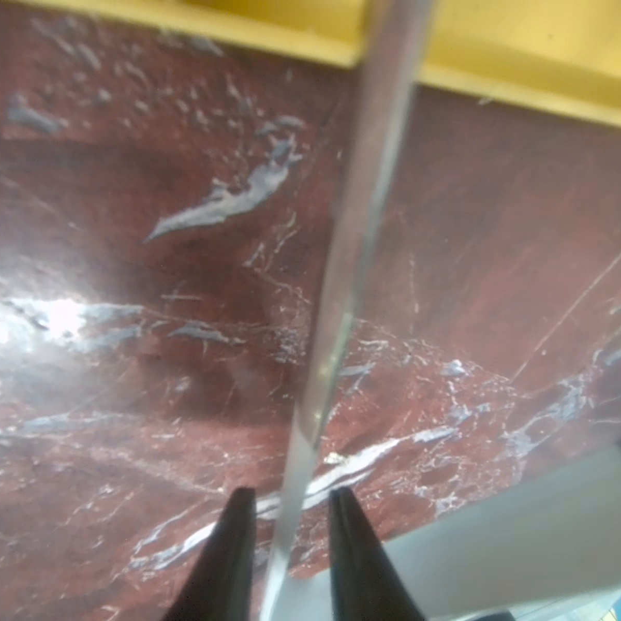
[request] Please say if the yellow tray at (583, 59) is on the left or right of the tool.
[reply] right
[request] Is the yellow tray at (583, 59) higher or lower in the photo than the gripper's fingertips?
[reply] higher
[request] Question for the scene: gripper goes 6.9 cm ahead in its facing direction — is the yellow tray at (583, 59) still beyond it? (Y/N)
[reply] N
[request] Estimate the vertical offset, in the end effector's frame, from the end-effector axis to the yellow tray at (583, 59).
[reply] up by 10.0 cm
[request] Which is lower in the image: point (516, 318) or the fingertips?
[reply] the fingertips
